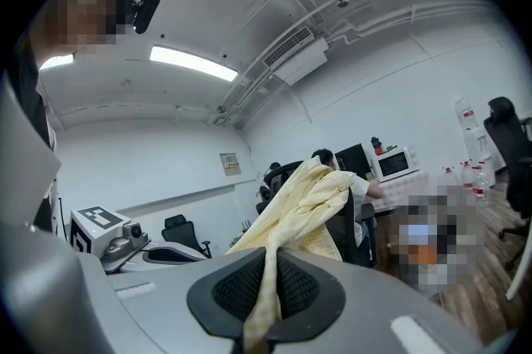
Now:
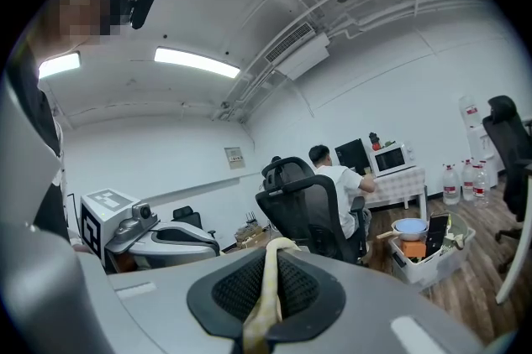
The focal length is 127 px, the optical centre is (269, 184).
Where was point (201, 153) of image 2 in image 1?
[195, 158]
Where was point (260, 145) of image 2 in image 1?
[256, 151]
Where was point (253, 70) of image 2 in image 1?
[250, 75]
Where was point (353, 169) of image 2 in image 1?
[357, 174]
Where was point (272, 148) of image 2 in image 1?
[269, 155]
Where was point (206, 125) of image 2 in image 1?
[201, 130]
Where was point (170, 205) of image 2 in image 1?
[161, 214]
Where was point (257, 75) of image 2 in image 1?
[254, 80]
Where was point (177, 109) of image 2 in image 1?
[172, 113]
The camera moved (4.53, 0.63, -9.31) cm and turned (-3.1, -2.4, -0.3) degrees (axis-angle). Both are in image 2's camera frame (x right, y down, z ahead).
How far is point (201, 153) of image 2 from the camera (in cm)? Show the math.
Same point in image 1: (195, 158)
Lens distortion: too large to triangulate
Estimated depth ≈ 244.2 cm
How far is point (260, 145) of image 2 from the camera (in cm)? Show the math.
Same point in image 1: (256, 151)
Lens distortion: small
Without the rotation = (256, 151) rotated by (3.1, 2.4, 0.3) degrees = (261, 144)
Parallax in x = 261 − 260 = 1 px, too small to triangulate
Estimated depth ≈ 329.3 cm
